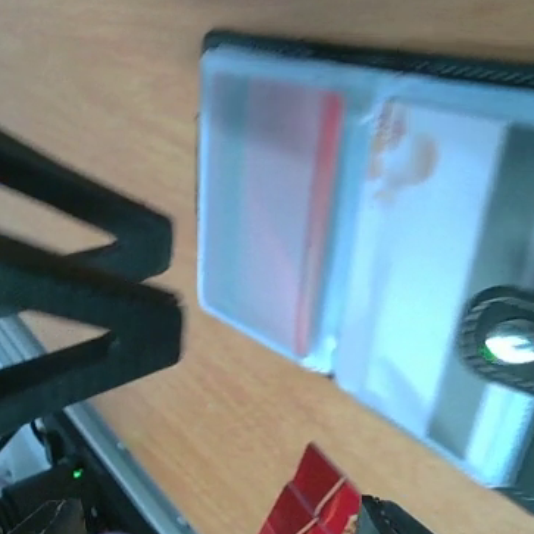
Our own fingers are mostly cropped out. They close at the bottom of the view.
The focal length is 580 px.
how much to move the arm left or right and up or down so it lines up with the card holder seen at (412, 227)
Answer:
49 millimeters to the right and 30 millimeters up.
How far away along the pointing direction is the card holder from the gripper fingertips?
Answer:
72 millimeters.
